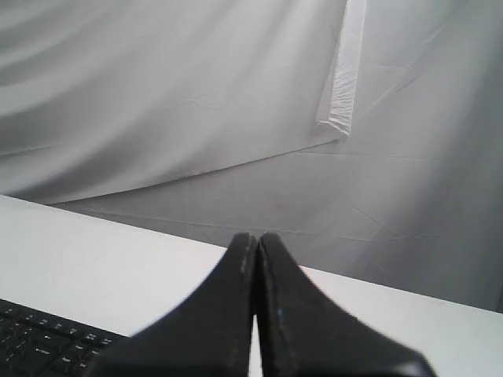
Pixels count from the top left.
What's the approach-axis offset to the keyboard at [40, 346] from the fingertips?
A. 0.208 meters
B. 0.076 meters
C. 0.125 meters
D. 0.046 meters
A
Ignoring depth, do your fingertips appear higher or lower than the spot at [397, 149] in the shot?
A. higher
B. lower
B
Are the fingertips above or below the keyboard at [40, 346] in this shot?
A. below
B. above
B
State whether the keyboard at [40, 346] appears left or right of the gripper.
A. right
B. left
B
